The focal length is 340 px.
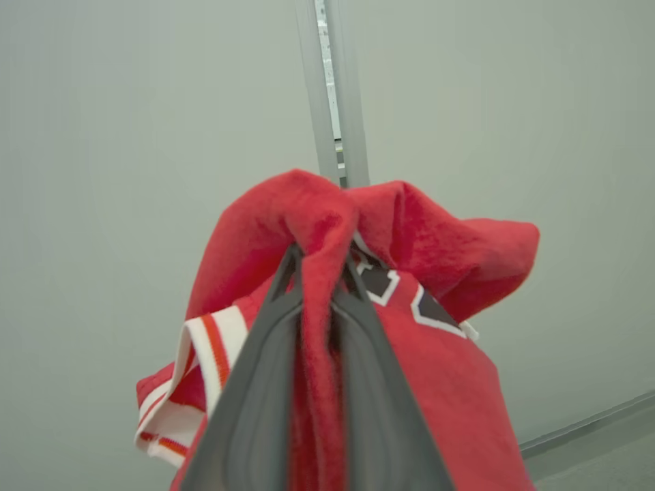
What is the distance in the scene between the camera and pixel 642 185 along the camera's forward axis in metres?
0.674

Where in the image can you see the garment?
(449, 367)

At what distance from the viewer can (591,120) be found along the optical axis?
61.4 cm

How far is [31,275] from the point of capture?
1.477 ft

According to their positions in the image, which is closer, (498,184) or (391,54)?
(391,54)

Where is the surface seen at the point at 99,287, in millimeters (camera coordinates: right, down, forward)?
(-342, 64, 477)

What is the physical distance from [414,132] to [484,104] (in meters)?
0.133

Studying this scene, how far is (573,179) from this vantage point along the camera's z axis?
0.630 m

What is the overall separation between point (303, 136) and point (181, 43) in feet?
0.688

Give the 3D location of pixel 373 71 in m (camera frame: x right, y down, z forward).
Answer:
(0.071, -0.267, 0.504)

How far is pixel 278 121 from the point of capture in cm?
48.9

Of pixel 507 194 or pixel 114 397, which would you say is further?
pixel 507 194

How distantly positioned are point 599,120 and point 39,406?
1081 mm

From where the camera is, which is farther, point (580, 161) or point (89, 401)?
point (580, 161)

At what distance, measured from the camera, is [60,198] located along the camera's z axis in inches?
17.25

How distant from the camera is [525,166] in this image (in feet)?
1.972

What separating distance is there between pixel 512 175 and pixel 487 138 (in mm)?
84

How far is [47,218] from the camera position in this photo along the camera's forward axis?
439 mm
